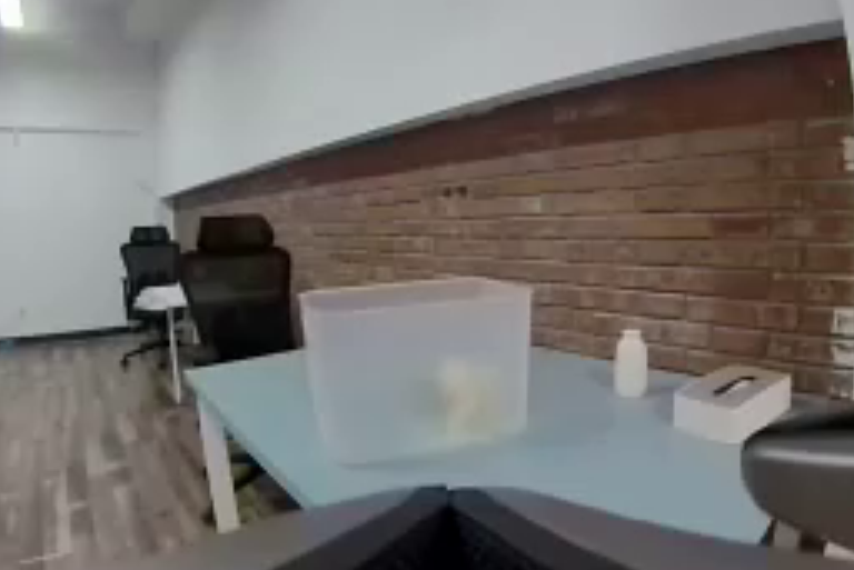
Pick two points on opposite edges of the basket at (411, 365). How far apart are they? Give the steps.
True size ≈ 33.7 cm
Edge pixels: (309, 380), (529, 361)
Size in pixels = sqrt((529 - 309)^2 + (380 - 361)^2) = 221 px
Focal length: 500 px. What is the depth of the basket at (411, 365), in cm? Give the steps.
Depth = focal length * true size / size in pixels = 500 * 33.7 / 221 = 76.2 cm
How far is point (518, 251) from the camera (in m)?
1.351
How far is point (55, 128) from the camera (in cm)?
387.5
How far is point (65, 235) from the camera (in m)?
3.962
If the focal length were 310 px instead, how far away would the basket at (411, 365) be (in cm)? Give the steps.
Depth = focal length * true size / size in pixels = 310 * 33.7 / 221 = 47.3 cm
